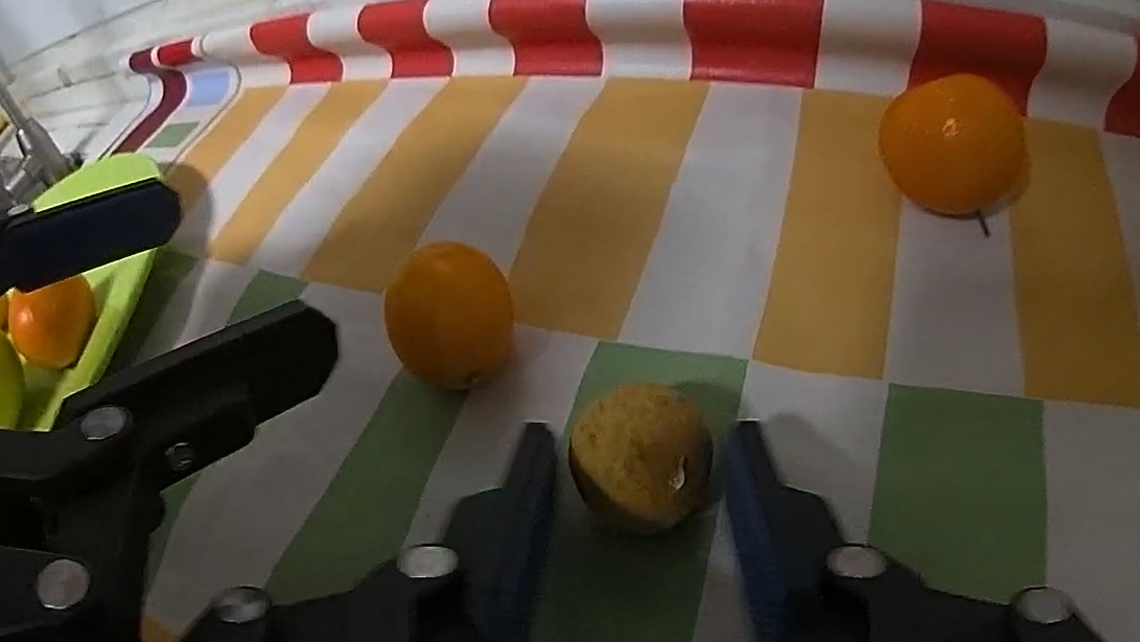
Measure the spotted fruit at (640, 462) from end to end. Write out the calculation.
Physical size ≈ 2.9 cm
Edges: (640, 383), (640, 534)
Size in pixels = 534 − 383 = 151 px
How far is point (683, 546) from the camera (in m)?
0.120
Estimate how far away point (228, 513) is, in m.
0.135
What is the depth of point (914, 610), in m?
0.065
